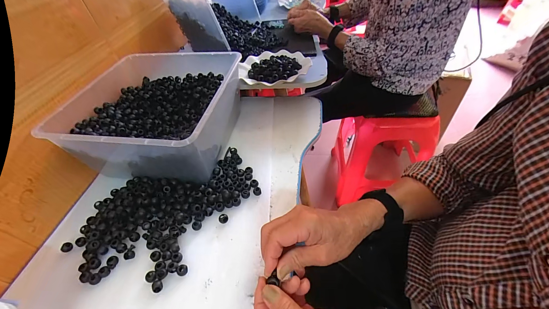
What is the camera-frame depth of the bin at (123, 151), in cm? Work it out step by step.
Opposite edges: (33, 129), (231, 133)
True size parallel to the image plane ~ 42.5 cm
Size in pixels = sqrt((231 - 33)**2 + (133 - 129)**2) = 198 px
Focal length ~ 240 px
Distance = focal length * true size / size in pixels = 240 * 42.5 / 198 = 51.5 cm
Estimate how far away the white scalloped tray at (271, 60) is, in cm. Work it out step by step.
Opposite edges: (238, 72), (312, 64)
True size parallel to the image plane ~ 18.7 cm
Size in pixels = sqrt((312 - 238)**2 + (72 - 64)**2) = 74 px
Distance = focal length * true size / size in pixels = 240 * 18.7 / 74 = 60.6 cm
